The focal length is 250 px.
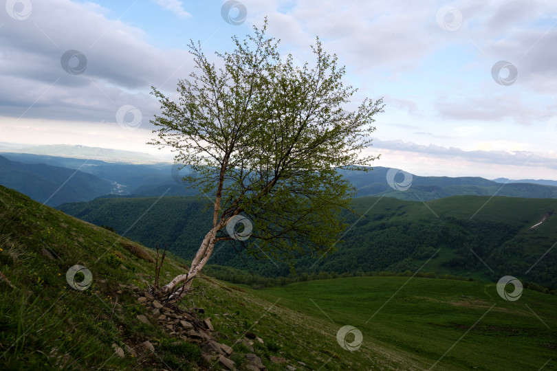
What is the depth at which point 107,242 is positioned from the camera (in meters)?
20.8

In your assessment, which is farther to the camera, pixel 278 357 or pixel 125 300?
pixel 278 357

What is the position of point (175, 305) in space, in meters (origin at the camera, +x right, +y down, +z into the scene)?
(-4.75, 5.54, 11.52)

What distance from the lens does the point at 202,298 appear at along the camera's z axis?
57.4 ft

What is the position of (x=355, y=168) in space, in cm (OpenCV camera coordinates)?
(447, -98, 1454)

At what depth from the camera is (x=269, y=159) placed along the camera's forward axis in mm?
13289

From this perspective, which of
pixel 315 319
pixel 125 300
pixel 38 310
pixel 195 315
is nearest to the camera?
pixel 38 310

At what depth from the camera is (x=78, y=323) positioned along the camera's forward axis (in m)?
6.02

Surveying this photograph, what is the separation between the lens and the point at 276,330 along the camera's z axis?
722 inches

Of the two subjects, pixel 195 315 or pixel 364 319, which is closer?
pixel 195 315

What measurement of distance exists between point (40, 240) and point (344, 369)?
1710 cm

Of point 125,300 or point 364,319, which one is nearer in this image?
point 125,300

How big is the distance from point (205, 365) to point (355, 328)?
47254 millimetres

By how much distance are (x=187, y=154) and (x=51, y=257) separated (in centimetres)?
711

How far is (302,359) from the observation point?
1370 centimetres

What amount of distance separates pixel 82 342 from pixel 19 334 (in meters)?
1.54

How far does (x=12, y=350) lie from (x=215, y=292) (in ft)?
73.7

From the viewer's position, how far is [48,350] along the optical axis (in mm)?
4129

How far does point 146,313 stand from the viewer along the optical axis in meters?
9.68

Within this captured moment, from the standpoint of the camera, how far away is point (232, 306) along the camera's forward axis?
818 inches

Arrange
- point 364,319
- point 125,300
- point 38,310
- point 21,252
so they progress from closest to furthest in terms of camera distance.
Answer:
point 38,310 < point 21,252 < point 125,300 < point 364,319

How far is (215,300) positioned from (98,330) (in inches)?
549

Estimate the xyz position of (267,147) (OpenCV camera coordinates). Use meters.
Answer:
(-0.60, -2.02, 13.18)
